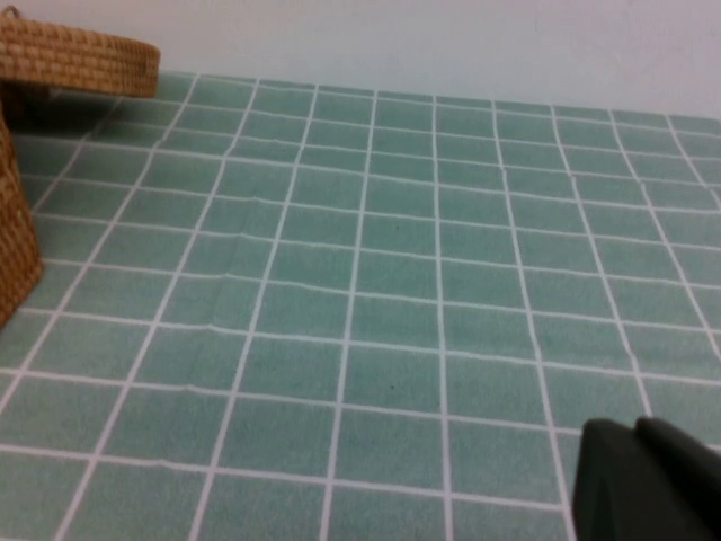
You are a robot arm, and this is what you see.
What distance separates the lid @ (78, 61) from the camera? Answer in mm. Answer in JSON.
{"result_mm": 380}
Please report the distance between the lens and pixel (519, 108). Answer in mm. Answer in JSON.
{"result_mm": 570}
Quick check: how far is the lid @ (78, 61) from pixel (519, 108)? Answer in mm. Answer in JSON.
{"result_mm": 346}
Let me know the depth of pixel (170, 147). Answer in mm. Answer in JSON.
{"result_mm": 479}
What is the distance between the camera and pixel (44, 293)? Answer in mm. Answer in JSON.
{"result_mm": 359}
